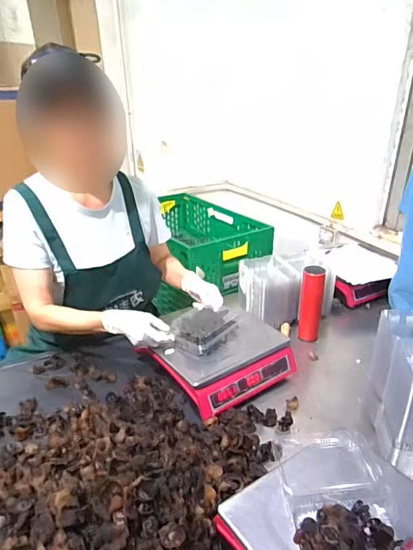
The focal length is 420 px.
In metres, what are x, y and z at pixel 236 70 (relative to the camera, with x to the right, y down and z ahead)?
(0.148, -0.901, 2.023)

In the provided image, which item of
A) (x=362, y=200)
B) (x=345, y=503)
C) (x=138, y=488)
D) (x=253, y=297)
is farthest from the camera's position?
(x=362, y=200)

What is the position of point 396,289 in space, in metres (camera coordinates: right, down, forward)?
(0.656, 0.051, 1.389)

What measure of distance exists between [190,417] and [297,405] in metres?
0.25

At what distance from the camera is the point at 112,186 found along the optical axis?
1159 mm

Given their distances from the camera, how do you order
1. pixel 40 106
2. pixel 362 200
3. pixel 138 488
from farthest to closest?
pixel 362 200, pixel 40 106, pixel 138 488

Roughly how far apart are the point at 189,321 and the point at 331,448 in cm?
49.4

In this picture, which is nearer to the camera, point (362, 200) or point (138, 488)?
point (138, 488)

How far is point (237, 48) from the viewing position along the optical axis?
1975 millimetres

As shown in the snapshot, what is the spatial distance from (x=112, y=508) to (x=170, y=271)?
0.77 metres

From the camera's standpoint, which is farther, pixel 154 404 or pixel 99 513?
pixel 154 404

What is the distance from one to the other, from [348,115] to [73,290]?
1.32 m

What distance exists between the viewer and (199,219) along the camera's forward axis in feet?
6.98

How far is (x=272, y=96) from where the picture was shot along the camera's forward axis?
199.6 centimetres

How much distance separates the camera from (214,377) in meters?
0.94

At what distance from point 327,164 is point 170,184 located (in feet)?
2.80

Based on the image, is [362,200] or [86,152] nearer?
[86,152]

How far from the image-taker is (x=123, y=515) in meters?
0.66

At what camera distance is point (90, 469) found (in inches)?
28.08

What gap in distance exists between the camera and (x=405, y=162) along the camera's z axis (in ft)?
5.26

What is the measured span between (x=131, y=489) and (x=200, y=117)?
1865 millimetres

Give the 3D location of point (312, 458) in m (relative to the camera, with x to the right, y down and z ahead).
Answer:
(0.186, 0.322, 0.689)

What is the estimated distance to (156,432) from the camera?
2.768 feet
